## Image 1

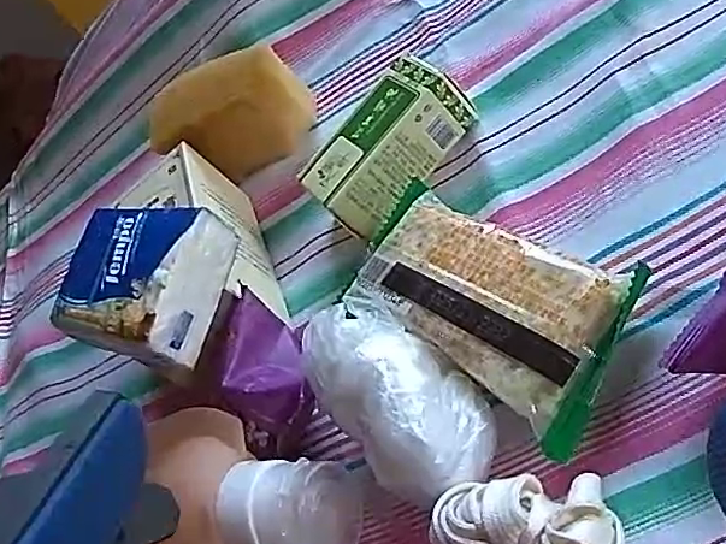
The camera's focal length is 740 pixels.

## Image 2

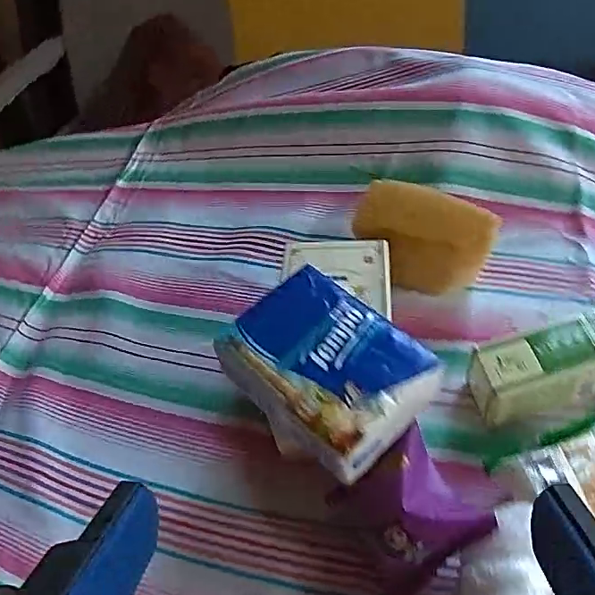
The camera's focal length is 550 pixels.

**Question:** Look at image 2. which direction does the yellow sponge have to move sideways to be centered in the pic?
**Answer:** Left.

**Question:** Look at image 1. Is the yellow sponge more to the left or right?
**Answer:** Left.

